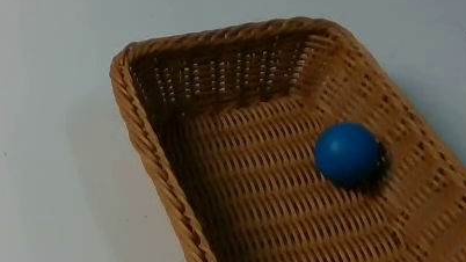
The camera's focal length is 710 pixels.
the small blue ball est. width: 0.046 m
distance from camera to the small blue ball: 0.499 m
